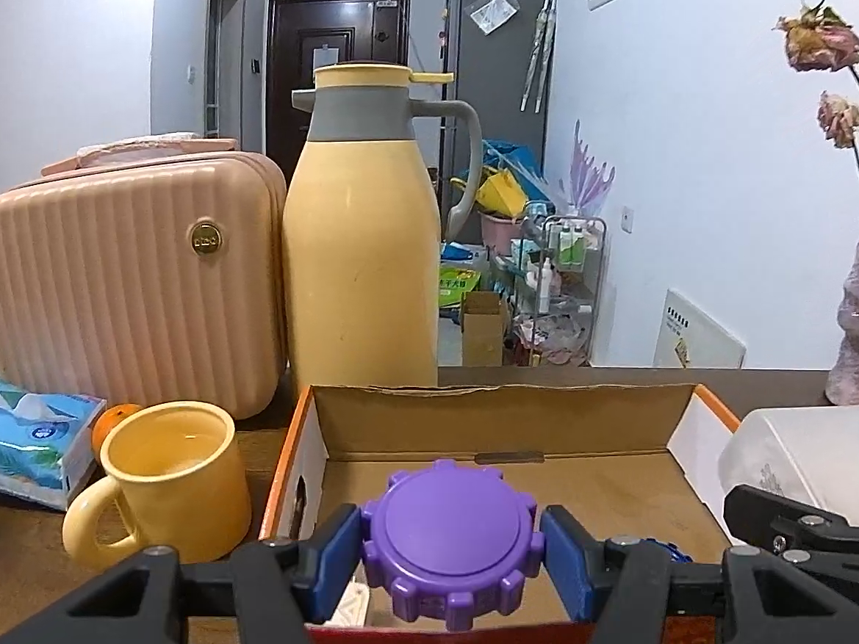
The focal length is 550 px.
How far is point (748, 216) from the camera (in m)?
1.12
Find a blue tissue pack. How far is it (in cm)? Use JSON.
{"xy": [12, 441], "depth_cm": 32.0}
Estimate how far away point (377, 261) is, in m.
0.43
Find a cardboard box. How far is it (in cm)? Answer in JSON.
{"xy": [482, 315], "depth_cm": 219.9}
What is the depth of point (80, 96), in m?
1.96
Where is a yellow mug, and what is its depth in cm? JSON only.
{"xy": [175, 481], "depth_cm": 29.3}
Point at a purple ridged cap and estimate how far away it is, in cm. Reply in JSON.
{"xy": [453, 547], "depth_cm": 13.6}
